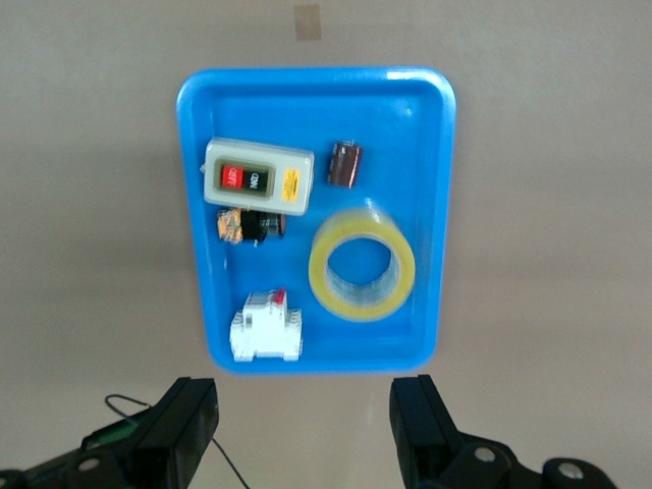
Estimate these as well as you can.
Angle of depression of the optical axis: 71 deg
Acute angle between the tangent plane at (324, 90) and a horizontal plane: 58 deg
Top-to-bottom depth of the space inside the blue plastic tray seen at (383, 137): 2.9 cm
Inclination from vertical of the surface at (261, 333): 87 deg
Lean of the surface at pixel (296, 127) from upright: 90 deg
